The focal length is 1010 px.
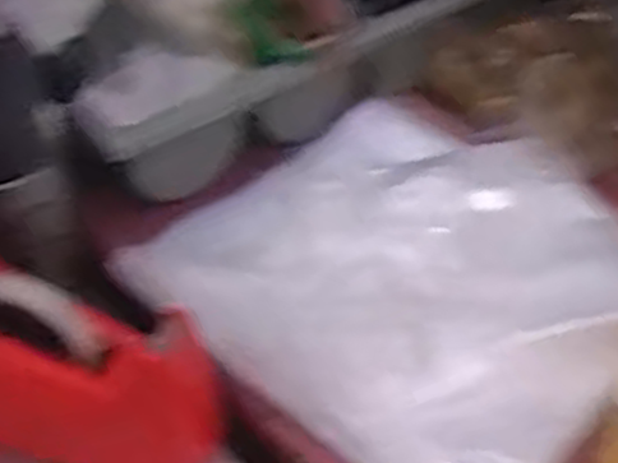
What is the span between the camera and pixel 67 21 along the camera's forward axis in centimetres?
85.8

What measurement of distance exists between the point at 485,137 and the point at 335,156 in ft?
0.399

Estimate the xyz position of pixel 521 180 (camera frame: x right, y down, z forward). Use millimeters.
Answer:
(156, -37, 740)

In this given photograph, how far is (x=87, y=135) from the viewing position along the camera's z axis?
708 mm

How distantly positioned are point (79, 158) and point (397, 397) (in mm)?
281

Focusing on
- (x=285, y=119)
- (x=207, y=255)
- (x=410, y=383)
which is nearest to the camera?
(x=410, y=383)

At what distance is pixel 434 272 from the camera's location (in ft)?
2.229

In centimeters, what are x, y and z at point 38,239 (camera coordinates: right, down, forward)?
(-18.2, 0.5, 68.8)

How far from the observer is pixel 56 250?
0.695 meters

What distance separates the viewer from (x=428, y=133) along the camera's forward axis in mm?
800

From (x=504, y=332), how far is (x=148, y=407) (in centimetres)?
22.7

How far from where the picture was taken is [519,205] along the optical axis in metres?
0.723

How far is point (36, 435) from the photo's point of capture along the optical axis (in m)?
0.642

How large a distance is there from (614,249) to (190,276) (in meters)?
0.286

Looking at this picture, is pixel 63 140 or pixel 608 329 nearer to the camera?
pixel 608 329

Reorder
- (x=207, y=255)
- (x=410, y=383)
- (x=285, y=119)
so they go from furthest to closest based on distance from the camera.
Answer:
(x=285, y=119), (x=207, y=255), (x=410, y=383)

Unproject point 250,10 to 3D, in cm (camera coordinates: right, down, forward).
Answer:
(-4.8, -18.4, 84.9)

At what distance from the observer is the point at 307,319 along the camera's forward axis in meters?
0.648

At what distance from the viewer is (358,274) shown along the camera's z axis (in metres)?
0.679

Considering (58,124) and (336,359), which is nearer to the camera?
(336,359)

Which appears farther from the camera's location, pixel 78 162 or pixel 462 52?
pixel 462 52

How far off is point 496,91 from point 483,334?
266mm

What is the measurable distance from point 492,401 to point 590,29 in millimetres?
342
